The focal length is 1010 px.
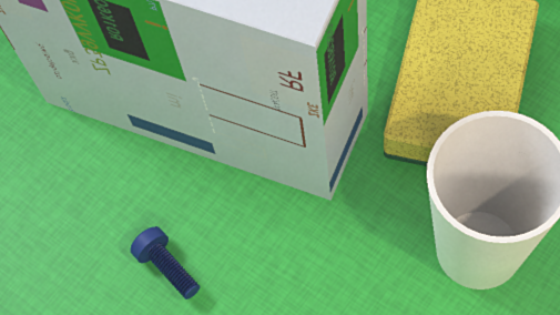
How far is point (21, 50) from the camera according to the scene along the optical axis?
1.973 ft

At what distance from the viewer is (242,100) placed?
0.54 m

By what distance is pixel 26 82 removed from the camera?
2.205ft

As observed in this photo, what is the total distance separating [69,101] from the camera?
64.5cm

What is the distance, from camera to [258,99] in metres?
0.53

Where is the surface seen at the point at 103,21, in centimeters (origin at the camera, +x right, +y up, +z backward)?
(-8.9, 6.9, -52.2)

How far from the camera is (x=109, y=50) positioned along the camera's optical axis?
55.1cm

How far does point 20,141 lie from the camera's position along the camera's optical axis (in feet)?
2.15

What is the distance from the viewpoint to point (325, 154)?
0.56 m

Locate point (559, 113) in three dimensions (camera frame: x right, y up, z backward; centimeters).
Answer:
(17.5, 2.8, -63.0)

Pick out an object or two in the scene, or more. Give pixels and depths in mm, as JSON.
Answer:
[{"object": "cup", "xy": [495, 194], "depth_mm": 581}, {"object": "bolt", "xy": [163, 260], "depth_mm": 593}, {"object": "box", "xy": [191, 32], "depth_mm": 494}, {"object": "sponge", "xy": [457, 64], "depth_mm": 617}]
